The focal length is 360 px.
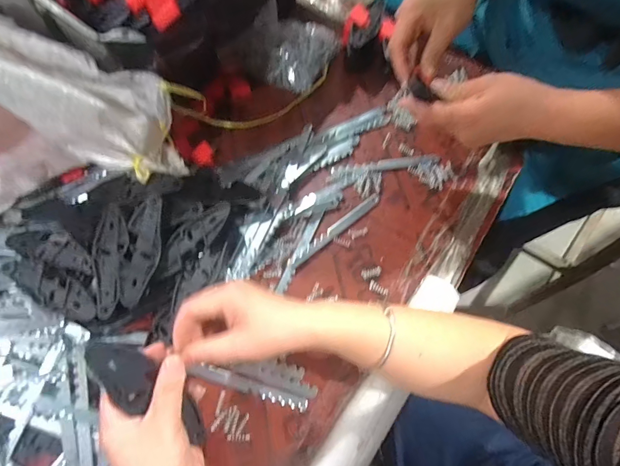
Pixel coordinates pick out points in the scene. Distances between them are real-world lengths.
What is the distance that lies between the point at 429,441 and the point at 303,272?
11.07 inches

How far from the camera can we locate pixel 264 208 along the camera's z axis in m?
0.45

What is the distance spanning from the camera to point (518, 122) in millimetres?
344

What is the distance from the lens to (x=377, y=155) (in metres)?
0.50

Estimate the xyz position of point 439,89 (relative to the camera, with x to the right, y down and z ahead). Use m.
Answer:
(0.136, -0.149, 0.374)

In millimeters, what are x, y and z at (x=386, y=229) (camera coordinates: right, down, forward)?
(97, -4, 448)

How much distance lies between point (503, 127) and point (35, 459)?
56.1 centimetres

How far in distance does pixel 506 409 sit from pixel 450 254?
0.598ft

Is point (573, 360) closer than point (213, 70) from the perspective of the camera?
Yes

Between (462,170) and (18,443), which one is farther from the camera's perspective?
(462,170)

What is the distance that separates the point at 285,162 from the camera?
0.49 metres

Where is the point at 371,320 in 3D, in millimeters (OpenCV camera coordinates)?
(58, 82, 330)

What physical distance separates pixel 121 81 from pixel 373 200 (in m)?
0.34

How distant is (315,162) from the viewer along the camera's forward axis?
0.50 meters

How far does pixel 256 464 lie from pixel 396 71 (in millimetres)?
424

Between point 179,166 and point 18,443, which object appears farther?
point 179,166

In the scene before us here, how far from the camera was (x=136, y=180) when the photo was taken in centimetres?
44.9

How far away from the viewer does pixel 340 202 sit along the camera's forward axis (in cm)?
46.8

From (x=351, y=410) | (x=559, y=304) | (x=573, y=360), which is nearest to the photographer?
(x=573, y=360)

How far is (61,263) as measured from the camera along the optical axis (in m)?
0.42

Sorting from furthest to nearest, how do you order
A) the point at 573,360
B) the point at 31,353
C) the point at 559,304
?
the point at 559,304 > the point at 31,353 > the point at 573,360

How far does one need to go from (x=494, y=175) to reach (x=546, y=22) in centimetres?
17.5

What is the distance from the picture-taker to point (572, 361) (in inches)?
9.83
